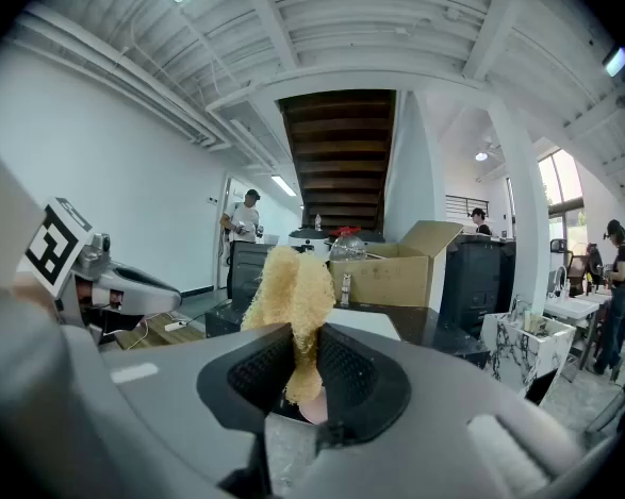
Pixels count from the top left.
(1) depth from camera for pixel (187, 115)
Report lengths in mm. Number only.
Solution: 1232
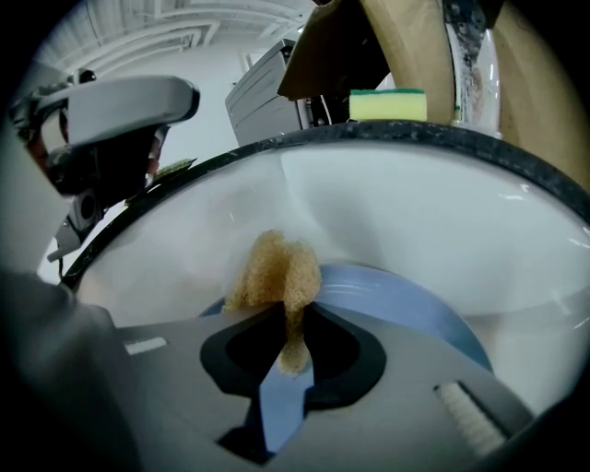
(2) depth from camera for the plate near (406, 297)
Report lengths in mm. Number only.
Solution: 107
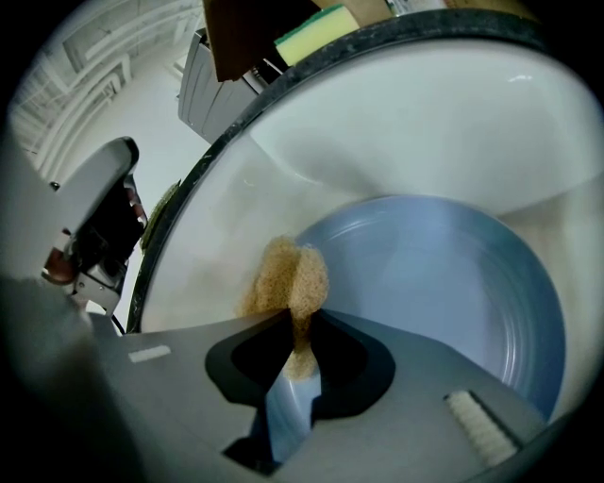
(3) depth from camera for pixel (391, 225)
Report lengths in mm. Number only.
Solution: 119
